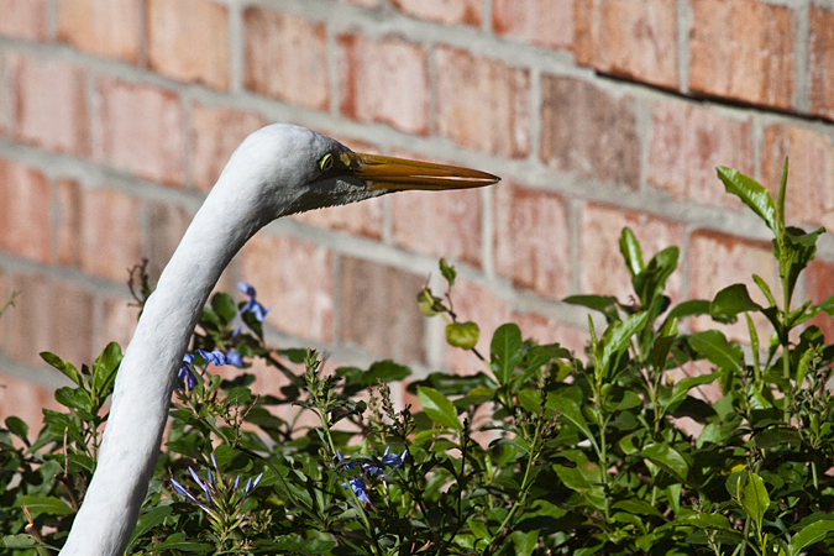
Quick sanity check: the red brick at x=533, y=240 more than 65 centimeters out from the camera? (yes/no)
Yes.

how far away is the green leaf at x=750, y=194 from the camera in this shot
Roughly 116 centimeters.

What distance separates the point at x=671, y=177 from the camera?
Roughly 145 centimeters.

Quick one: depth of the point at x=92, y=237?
Roughly 195 centimeters.

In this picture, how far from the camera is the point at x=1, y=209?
Roughly 203 centimeters.

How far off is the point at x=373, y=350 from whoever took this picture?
Roughly 172 centimeters.

